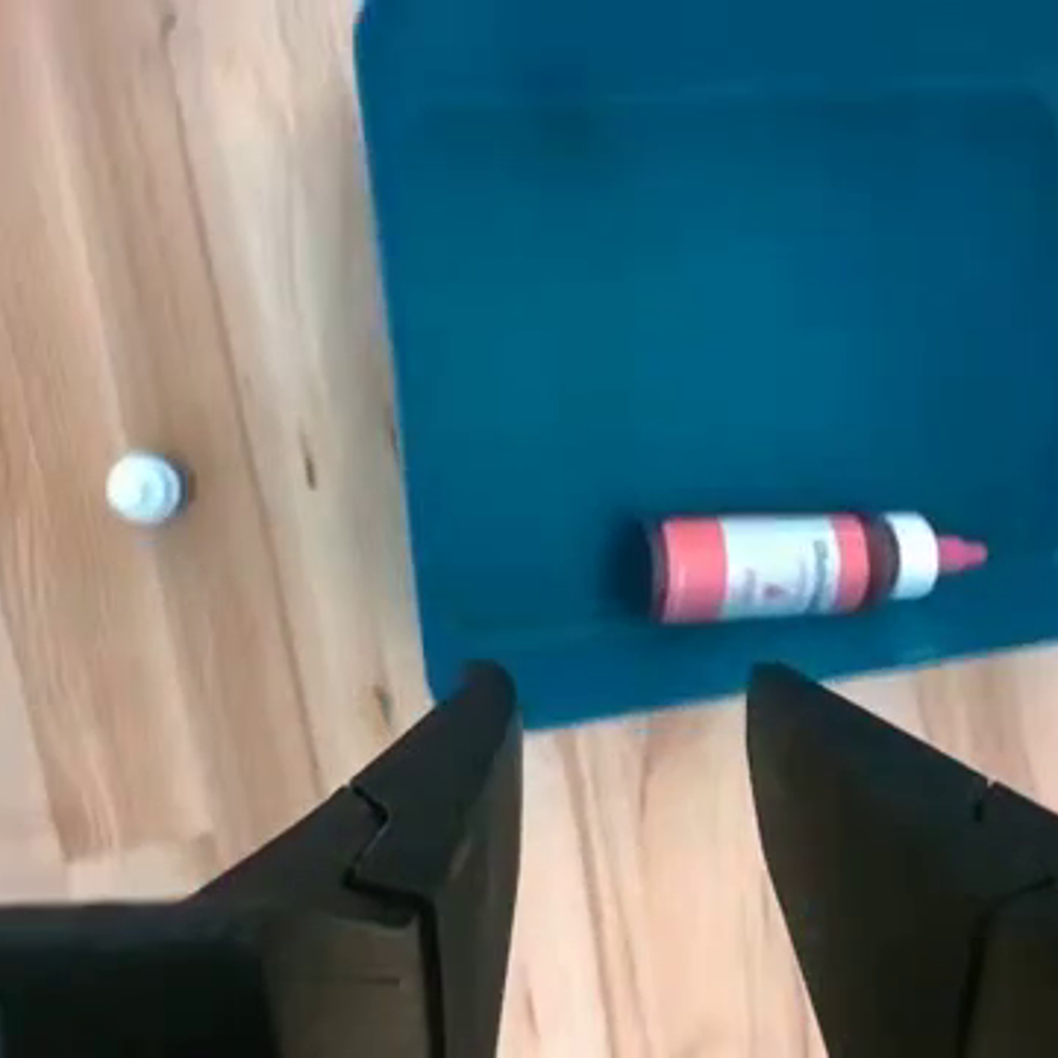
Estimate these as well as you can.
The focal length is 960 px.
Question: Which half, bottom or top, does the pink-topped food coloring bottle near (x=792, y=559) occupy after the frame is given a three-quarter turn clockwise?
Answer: top

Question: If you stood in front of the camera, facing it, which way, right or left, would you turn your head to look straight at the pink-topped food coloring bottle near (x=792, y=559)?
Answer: left

